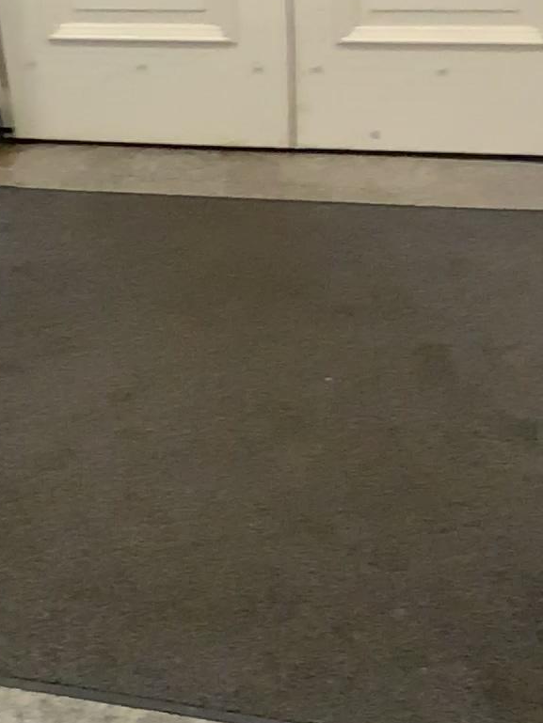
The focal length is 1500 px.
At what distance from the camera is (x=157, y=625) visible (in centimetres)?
273

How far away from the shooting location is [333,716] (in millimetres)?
2522

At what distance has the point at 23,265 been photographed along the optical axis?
398 cm

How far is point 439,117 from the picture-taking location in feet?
14.2

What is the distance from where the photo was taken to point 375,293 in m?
3.76

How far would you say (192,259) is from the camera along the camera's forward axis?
3970mm

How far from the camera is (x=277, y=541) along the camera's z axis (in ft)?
9.64

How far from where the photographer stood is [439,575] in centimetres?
282
